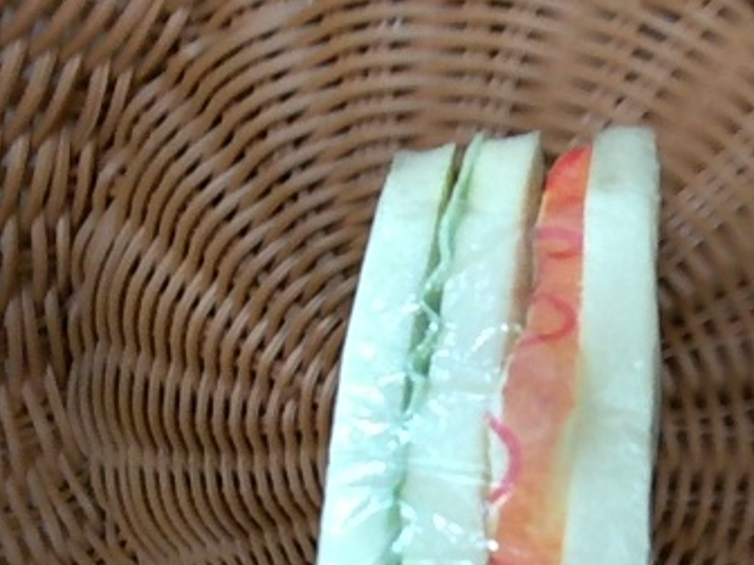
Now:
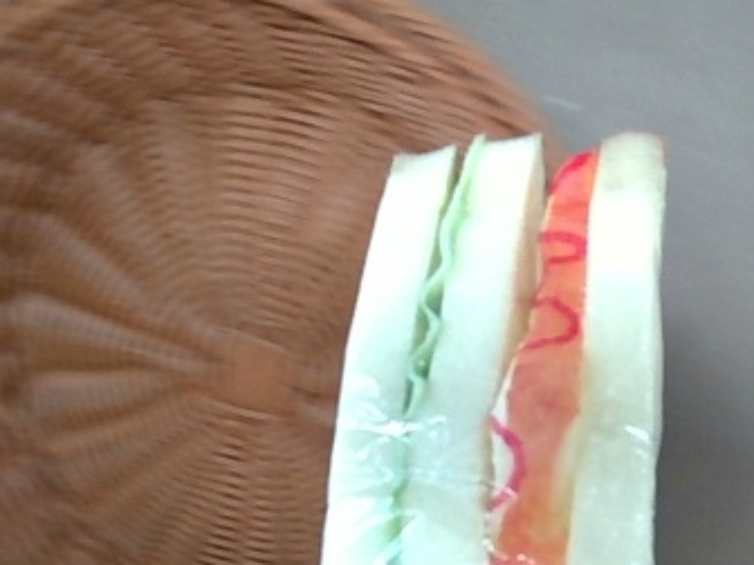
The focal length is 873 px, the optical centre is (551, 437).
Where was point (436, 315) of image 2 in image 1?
moved
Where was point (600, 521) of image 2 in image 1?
moved
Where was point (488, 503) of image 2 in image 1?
moved
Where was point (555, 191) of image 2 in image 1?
moved
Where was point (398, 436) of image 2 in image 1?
moved
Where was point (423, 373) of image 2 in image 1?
moved
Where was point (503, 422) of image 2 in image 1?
moved
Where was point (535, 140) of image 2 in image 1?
moved
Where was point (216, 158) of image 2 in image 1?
[490, 65]
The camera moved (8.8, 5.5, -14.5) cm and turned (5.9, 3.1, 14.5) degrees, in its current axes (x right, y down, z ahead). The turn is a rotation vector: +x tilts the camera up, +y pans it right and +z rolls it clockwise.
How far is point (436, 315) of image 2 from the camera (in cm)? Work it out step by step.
Same point in image 1: it moved, so can't triangulate
Depth by eye ≈ 12.5 cm
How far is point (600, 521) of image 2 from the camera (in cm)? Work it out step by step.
Same point in image 1: it moved, so can't triangulate
Depth by eye ≈ 11.6 cm
